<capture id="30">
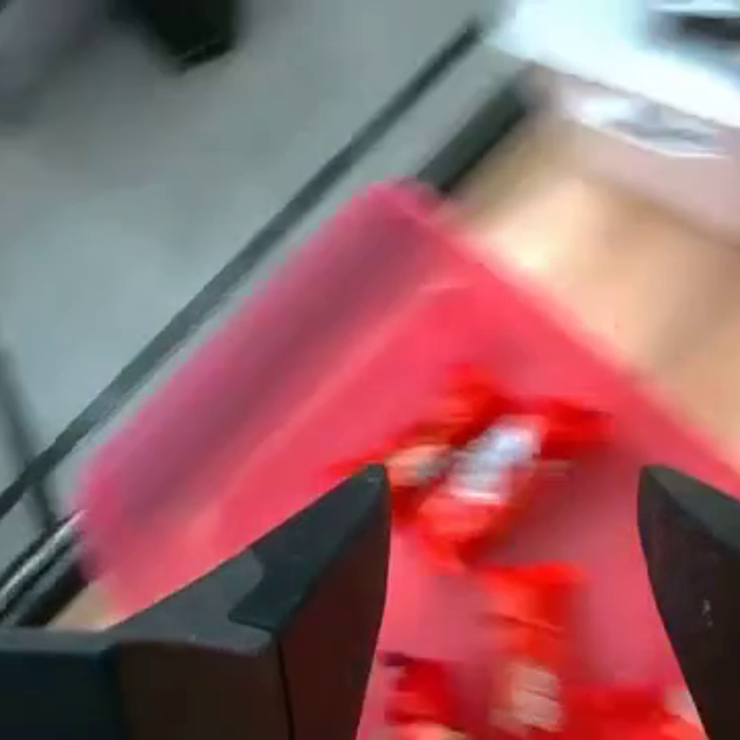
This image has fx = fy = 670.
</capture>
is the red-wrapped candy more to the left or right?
right
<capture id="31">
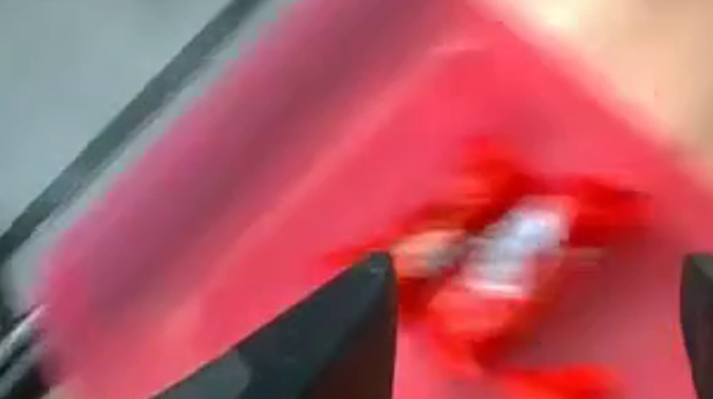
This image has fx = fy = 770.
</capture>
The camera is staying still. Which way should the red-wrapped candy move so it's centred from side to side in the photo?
left
